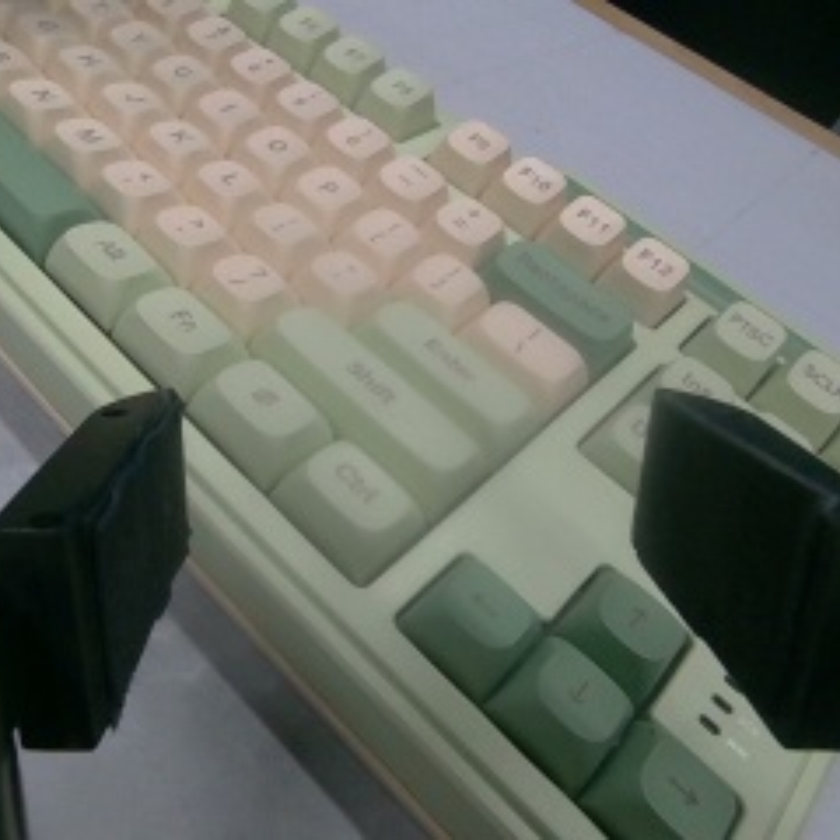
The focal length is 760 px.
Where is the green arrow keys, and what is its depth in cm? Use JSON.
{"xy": [558, 659], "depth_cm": 11.8}
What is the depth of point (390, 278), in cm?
17.2
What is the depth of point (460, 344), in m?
0.16
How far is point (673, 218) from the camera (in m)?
0.28
